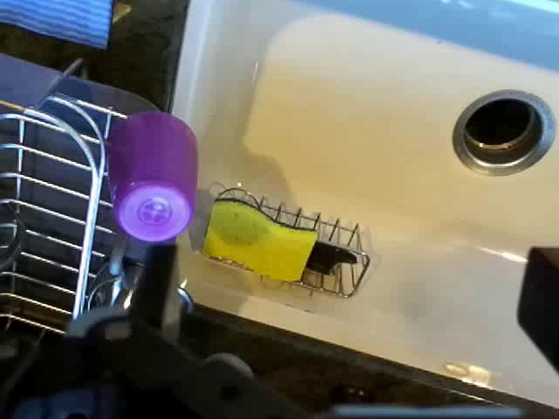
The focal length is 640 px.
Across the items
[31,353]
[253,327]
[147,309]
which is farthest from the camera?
[253,327]

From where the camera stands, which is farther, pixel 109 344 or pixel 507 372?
pixel 507 372

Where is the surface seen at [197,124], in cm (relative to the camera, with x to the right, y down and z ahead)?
(-8.2, -8.5, 62.8)

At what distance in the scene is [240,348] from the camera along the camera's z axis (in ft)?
2.36

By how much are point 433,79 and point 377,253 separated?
0.22 m

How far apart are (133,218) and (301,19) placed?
0.36 meters

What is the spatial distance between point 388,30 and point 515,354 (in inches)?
15.51

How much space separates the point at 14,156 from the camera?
0.54 m

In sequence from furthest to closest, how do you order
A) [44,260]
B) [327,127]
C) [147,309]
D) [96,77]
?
[327,127] > [44,260] > [96,77] > [147,309]

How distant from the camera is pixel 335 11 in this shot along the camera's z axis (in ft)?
2.29

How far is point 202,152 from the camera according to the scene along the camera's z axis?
2.339 ft

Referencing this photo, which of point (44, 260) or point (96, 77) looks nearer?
point (96, 77)

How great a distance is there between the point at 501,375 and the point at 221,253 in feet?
1.11

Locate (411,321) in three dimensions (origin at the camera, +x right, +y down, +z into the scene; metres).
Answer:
(0.151, 0.129, 0.756)

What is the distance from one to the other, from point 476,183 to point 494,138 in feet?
0.19

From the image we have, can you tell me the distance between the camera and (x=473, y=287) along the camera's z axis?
2.667 ft

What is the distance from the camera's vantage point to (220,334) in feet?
2.32

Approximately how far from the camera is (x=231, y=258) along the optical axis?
711 mm

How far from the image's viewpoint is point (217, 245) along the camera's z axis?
27.76 inches

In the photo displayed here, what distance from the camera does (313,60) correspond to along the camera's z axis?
0.73m

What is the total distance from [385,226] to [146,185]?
0.46 m

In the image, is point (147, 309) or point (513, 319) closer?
point (147, 309)

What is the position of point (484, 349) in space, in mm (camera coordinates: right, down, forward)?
(231, 160, 752)
